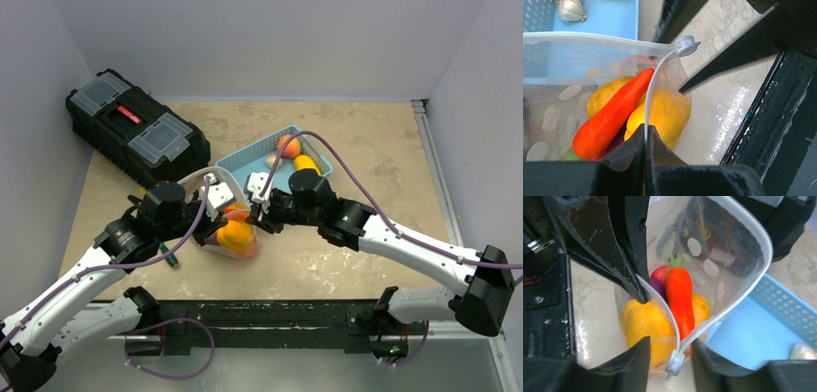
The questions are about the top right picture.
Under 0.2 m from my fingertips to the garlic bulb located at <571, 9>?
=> No.
